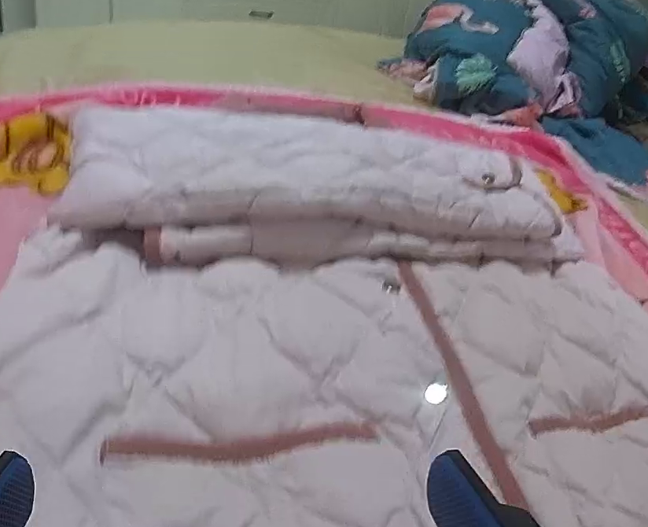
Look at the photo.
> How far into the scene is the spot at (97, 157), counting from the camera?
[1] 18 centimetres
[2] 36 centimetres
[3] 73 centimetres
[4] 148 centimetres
2
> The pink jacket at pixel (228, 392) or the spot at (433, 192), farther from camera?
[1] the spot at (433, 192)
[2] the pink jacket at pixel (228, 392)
1
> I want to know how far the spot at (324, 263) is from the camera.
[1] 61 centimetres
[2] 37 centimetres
2
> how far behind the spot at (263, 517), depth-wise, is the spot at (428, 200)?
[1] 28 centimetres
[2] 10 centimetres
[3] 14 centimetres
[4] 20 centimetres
4
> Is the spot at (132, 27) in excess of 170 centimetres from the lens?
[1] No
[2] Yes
1
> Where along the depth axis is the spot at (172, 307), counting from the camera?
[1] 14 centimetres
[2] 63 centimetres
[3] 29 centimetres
3
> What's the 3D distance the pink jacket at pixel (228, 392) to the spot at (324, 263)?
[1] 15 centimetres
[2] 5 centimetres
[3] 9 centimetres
1
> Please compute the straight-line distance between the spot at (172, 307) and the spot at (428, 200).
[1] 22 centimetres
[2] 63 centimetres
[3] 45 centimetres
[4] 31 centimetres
1
